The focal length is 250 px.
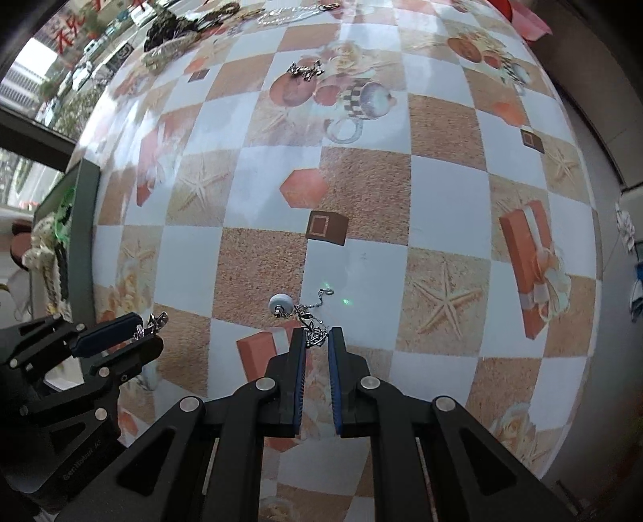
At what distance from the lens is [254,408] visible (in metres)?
0.066

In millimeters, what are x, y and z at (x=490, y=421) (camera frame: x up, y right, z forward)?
(-109, 130, 124)

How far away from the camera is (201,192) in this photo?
17.4 centimetres

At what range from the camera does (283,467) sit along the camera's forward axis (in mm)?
149

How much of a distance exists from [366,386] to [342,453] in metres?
0.114

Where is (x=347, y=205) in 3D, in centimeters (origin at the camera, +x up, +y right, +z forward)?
(4.4, 2.1, 15.5)

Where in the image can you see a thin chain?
[312,329]

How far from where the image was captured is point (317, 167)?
160 millimetres

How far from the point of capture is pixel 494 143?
0.137m

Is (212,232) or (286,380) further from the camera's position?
(212,232)

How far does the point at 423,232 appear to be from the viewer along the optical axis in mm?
145

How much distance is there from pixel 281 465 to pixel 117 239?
25.7 cm

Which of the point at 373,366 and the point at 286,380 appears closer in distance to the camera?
the point at 286,380

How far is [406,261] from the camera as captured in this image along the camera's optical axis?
0.480ft

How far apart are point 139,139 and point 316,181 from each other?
22.6cm

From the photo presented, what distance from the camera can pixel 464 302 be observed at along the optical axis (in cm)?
13.8

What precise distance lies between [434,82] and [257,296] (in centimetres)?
23.1
